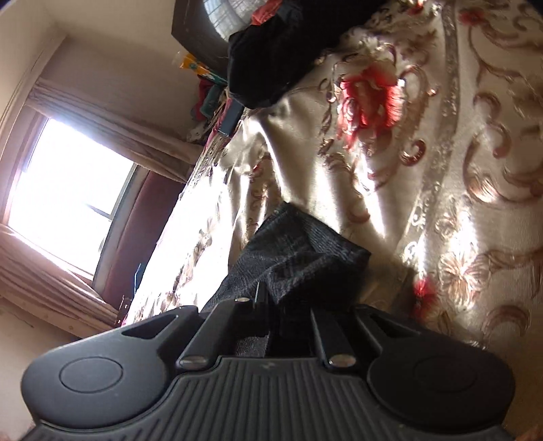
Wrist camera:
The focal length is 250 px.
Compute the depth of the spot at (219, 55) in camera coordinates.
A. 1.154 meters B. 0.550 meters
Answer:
A
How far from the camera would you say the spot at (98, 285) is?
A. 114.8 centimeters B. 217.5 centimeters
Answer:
B
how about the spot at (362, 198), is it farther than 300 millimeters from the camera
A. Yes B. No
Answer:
B
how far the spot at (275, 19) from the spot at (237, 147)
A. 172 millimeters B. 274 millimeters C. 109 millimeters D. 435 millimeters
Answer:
B
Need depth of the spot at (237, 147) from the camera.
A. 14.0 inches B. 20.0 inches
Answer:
B
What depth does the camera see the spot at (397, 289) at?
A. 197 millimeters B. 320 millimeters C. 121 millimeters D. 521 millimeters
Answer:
C
